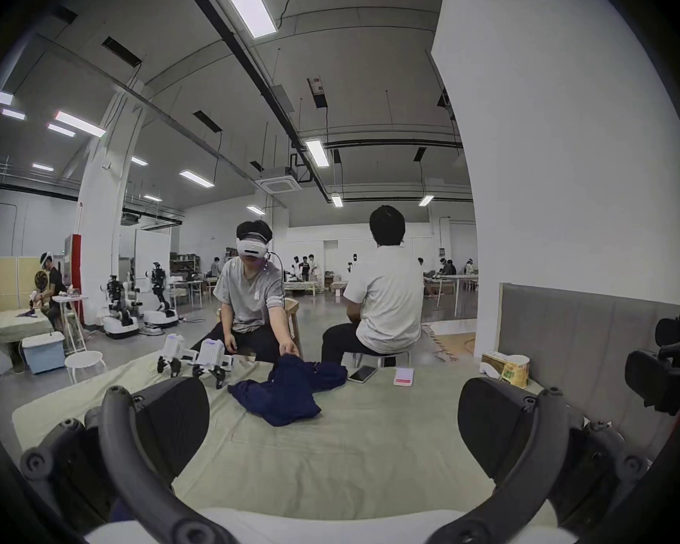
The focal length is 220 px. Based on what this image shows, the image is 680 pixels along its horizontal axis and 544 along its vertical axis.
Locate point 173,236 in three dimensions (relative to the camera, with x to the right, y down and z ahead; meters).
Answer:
(-8.159, -1.783, 8.793)

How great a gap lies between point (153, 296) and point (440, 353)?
4647 mm

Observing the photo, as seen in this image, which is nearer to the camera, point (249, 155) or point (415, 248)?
point (249, 155)

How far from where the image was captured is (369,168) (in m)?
8.440

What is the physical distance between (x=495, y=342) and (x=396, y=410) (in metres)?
0.700

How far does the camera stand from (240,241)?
1080mm

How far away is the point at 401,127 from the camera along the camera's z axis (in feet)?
18.217

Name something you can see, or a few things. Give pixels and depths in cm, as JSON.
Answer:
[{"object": "shirt", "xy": [289, 389], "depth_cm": 65.1}]

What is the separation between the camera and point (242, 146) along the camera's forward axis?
6.268 meters

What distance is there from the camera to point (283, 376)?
698mm

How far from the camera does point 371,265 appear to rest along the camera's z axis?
1.156 metres

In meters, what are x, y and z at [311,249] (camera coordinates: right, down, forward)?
(-1.168, -0.920, 8.919)

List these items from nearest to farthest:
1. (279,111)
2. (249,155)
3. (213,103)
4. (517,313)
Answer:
(517,313)
(279,111)
(213,103)
(249,155)

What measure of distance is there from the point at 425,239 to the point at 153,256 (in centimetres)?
904.6

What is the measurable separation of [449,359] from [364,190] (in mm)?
8355

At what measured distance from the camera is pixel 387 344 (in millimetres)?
1103

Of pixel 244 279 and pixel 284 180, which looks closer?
pixel 244 279

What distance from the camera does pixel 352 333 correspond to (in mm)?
1258
